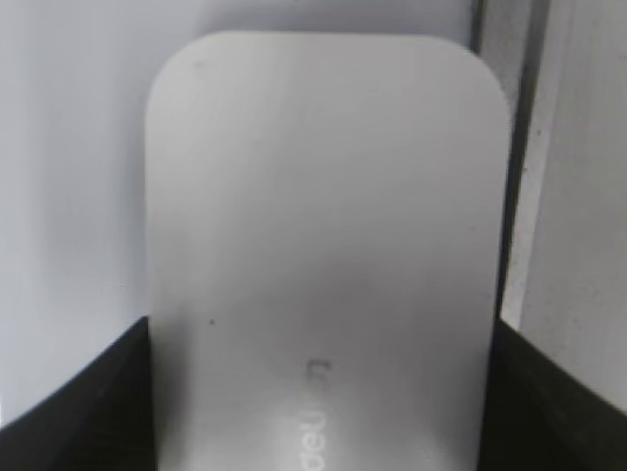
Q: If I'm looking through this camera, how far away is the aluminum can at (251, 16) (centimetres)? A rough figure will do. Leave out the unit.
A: no aluminum can in view
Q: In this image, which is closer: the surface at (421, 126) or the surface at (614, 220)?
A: surface at (421, 126)
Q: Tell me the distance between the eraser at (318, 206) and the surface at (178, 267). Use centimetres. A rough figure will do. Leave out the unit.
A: 3
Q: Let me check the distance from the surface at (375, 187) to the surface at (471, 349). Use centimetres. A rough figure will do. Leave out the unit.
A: 3
